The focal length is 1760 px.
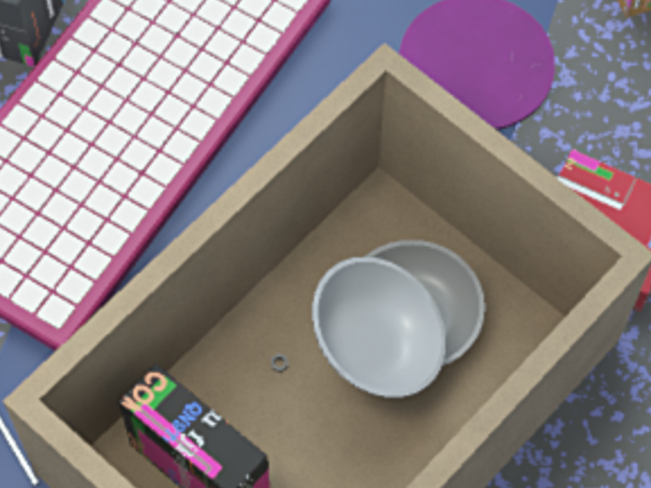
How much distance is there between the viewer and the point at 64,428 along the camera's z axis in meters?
0.92

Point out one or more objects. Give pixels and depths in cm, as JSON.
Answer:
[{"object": "coaster", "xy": [484, 55], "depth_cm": 115.6}, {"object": "bowl", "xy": [378, 326], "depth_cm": 104.4}]

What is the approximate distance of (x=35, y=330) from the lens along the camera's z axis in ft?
3.47

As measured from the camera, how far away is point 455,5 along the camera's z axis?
117.2 cm

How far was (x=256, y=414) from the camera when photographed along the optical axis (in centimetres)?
104.7

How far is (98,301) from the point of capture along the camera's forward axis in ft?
3.50

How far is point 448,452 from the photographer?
0.92 metres

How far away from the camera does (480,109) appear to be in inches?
44.81

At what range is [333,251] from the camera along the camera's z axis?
109.4 cm
